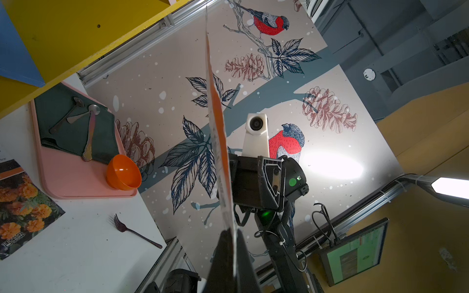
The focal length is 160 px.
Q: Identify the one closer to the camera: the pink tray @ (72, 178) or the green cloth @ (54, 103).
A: It's the pink tray.
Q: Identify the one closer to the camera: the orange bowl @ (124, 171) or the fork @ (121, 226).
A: It's the fork.
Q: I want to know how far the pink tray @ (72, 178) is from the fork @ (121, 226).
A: It's about 6.6 inches.
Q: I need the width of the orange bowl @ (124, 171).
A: About 4.1 inches across.
